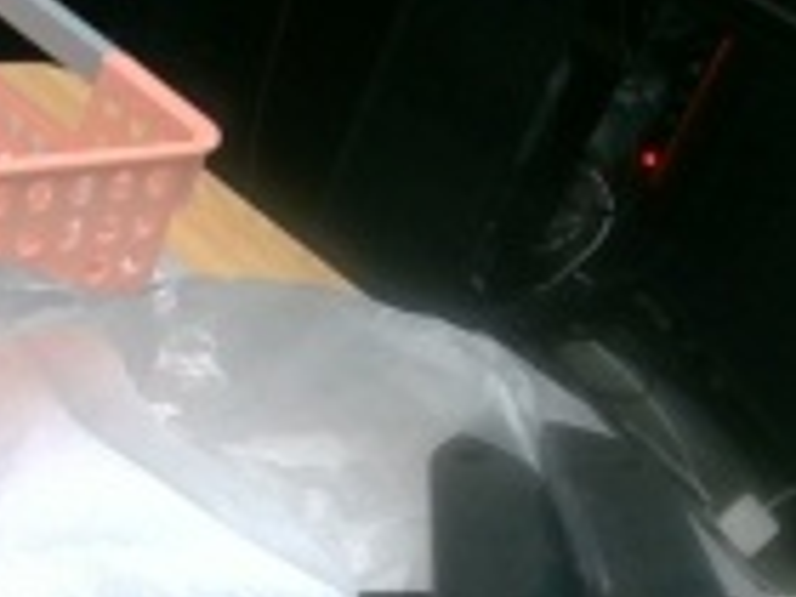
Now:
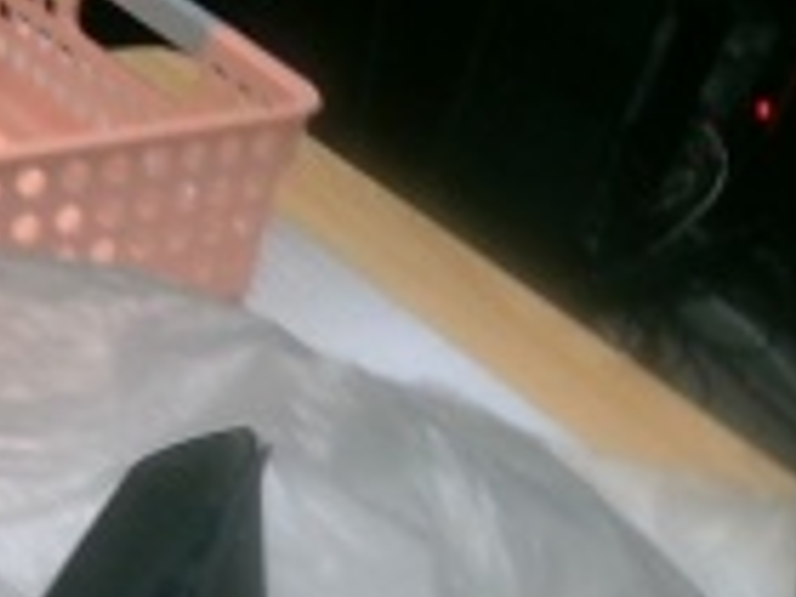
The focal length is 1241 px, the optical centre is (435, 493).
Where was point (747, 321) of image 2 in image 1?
[626, 366]
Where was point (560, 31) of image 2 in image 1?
[455, 70]
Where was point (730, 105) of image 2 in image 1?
[618, 153]
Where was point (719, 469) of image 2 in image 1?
hidden
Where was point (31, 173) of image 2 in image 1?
out of view
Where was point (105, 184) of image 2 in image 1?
out of view
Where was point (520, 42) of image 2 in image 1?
[415, 78]
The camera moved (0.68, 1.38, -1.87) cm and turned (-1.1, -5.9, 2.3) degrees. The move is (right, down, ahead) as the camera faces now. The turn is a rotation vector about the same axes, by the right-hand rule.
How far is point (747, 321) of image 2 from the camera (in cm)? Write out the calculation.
Same point in image 1: (626, 366)
Lens distortion: small
Without the rotation = (626, 366) rotated by (1.1, 5.9, -2.3) degrees = (754, 329)
Disparity in y = 329 - 321 = 8 px, too small to triangulate
Depth by eye: about 204.2 cm
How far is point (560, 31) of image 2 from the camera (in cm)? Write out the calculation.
Same point in image 1: (455, 70)
Lens distortion: small
Without the rotation = (455, 70) rotated by (1.1, 5.9, -2.3) degrees = (566, 37)
Disparity in x = 566 - 560 = 6 px, too small to triangulate
Depth by eye: about 149.2 cm
